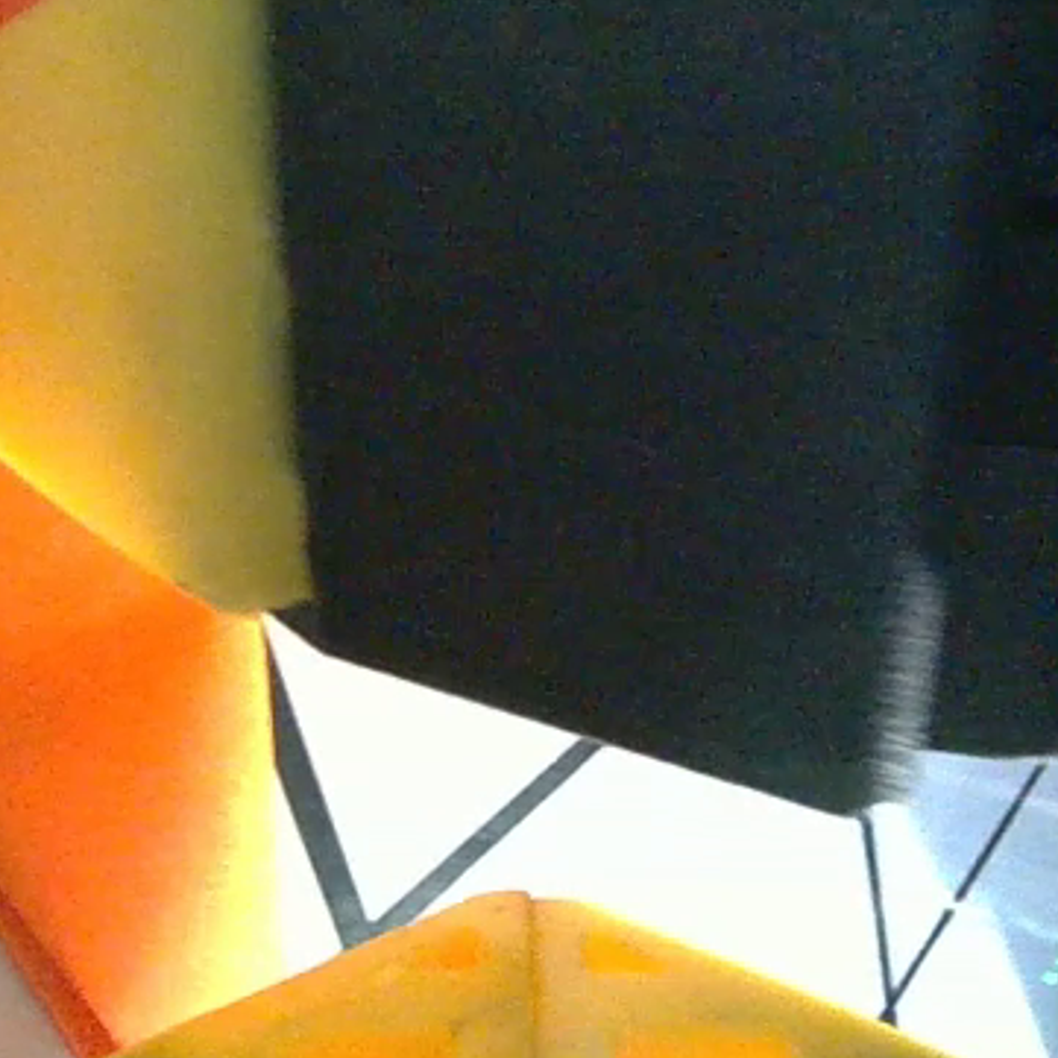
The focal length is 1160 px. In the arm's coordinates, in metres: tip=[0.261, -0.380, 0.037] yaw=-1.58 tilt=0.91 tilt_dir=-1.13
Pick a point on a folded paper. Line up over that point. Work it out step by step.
Folded paper: at (71, 734)
Spot straight below the gripper: (314, 872)
Offset right in the picture ≈ -0.025 m
Offset up in the picture ≈ 0.020 m
Picture right, in the arm's axes = (cos(yaw), sin(yaw)) = (cos(-1.58), sin(-1.58)) = (-0.009, -1.000)
Picture up, in the arm's axes = (-sin(yaw), cos(yaw)) = (1.000, -0.009)
Move = offset right × picture right + offset up × picture up = -0.025 × (-0.009, -1.000) + 0.020 × (1.000, -0.009) = (0.020, 0.025) m
Target = tip + move = (0.261, -0.380) + (0.020, 0.025) = (0.281, -0.355) m
Distance to move = √(0.020² + 0.025²) = 0.032 m
Lined up before the move (within 0.02 m)? 0.032 ≥ 0.02, so no
